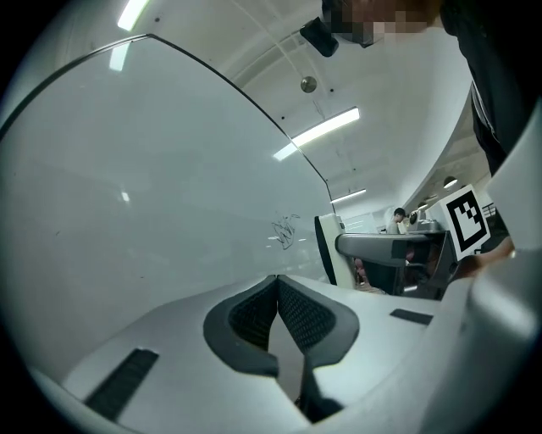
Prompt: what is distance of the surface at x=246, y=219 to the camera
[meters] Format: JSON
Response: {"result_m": 0.21}

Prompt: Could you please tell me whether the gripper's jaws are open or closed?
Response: The gripper's jaws appear to be closed, with their tips touching.

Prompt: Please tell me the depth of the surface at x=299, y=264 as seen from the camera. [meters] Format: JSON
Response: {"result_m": 0.31}

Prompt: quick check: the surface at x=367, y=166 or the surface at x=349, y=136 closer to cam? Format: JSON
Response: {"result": "surface at x=349, y=136"}

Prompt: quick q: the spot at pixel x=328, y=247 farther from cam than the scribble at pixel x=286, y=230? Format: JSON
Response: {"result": false}

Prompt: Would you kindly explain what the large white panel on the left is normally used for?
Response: It looks like a whiteboard, which is normally used for writing or drawing with dry-erase markers.

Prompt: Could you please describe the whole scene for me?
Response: This is a wide-angle view from a gripper with dark, textured fingers, facing a large, glossy white board in a bright indoor room. A person in dark clothing stands on the right near a black-and-white square marker, and more people or equipment can be made out in the background. Long ceiling lights shine overhead.

